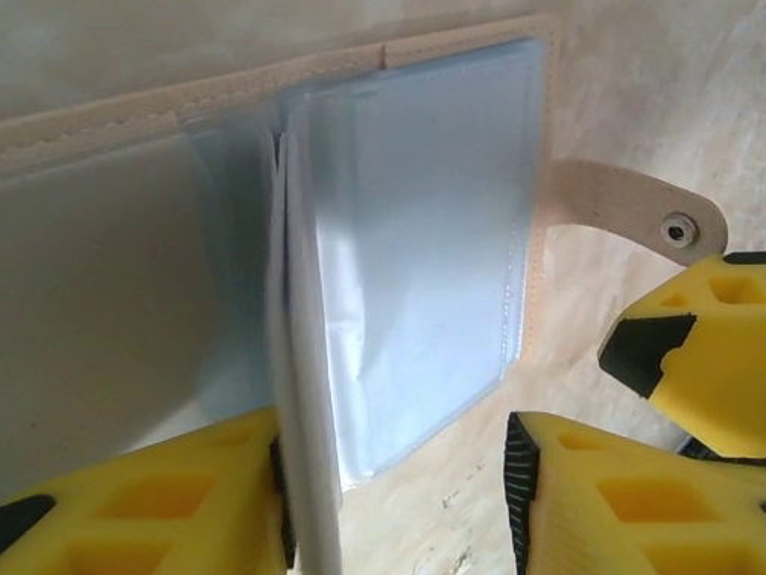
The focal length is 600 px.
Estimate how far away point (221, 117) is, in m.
0.10
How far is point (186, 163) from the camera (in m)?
0.09
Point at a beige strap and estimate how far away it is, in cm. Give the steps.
Position in the image: (660, 215)
Edges: (549, 184), (726, 238)
Span in the image = sqrt((726 - 549)**2 + (238 - 184)**2) = 185 px
Real span ~ 5.0 cm
Distance from the camera = focal length * real span / span in the image = 600 * 5.0 / 185 = 16.2 cm
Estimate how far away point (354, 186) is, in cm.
11.4
